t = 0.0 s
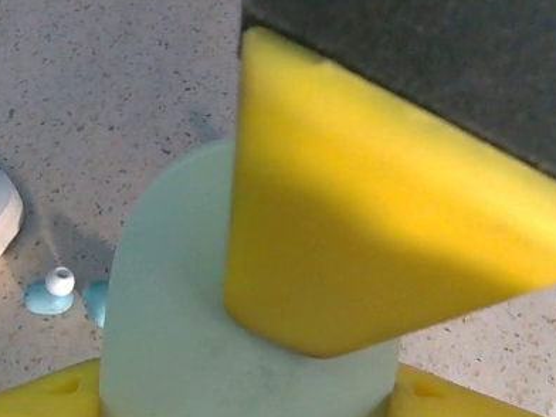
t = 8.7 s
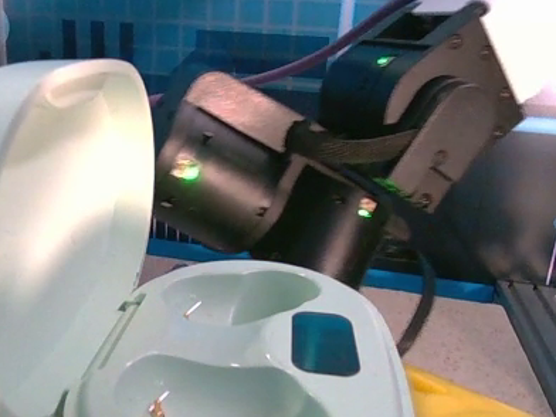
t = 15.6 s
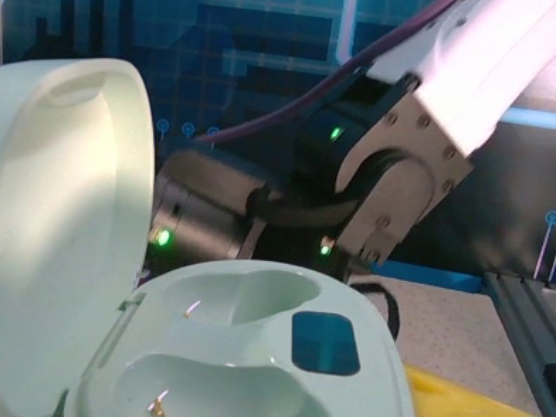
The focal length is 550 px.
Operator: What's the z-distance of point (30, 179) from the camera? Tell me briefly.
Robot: Measured from the camera, point (30, 179) is 2.6 inches away.
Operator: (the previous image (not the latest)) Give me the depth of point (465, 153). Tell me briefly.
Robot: Along the camera's viewing axis, point (465, 153) is 9.2 inches out.
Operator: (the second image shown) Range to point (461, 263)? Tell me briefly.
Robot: The distance from the camera to point (461, 263) is 29.4 inches.
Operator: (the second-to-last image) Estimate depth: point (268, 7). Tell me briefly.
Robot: The depth of point (268, 7) is 27.2 inches.
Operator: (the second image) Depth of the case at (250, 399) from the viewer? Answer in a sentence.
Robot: The distance from the camera to the case at (250, 399) is 2.5 inches.
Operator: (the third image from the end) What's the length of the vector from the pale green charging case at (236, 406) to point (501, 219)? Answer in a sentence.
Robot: The segment joining the pale green charging case at (236, 406) and point (501, 219) has a length of 1.8 inches.
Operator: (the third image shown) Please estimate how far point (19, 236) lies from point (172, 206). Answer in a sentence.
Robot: The direct distance between point (19, 236) and point (172, 206) works out to 7.5 inches.
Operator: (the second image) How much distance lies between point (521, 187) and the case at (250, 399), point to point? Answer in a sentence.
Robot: The actual distance between point (521, 187) and the case at (250, 399) is close to 28.1 inches.
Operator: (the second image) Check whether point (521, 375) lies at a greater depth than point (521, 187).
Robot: no
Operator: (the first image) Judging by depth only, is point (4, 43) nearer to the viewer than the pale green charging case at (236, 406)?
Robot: no
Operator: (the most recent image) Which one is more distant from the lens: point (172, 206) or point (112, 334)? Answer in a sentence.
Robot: Of point (172, 206) and point (112, 334), the more remote from the camera is point (172, 206).
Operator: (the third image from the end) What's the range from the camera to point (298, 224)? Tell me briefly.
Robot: From the lens, point (298, 224) is about 2.0 inches away.
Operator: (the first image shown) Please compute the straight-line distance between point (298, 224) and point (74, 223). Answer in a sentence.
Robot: The real-world distance between point (298, 224) and point (74, 223) is approximately 9.4 inches.
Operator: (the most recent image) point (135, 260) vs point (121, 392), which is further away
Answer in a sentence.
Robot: Of point (135, 260) and point (121, 392), the one with the larger depth is point (135, 260).
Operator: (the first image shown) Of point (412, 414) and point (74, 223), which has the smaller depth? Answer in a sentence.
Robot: Of the two, point (412, 414) and point (74, 223), the one nearest the camera is point (412, 414).
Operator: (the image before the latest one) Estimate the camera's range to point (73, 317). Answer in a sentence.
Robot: The estimated depth of point (73, 317) from the camera is 2.9 inches.
